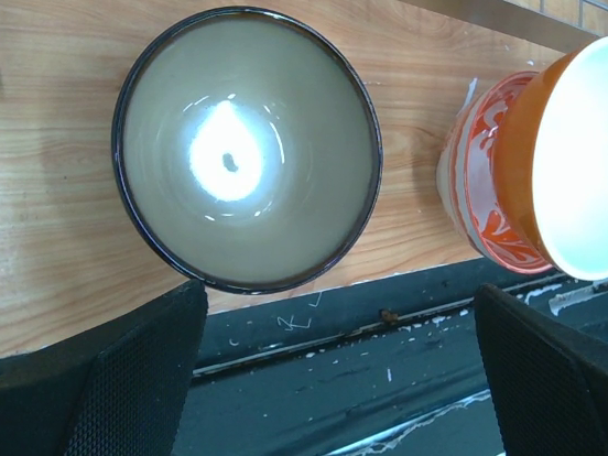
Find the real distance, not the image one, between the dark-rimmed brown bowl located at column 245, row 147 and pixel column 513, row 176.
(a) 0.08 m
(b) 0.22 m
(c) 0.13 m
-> (c)
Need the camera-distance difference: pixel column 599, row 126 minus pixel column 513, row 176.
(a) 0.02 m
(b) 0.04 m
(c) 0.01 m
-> (b)
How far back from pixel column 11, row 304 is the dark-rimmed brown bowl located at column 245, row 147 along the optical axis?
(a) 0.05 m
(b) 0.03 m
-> (b)
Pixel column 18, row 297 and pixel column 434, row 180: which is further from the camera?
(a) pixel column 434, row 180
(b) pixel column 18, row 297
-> (a)
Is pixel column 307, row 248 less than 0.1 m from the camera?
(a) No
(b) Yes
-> (a)
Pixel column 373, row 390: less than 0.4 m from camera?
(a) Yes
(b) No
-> (a)
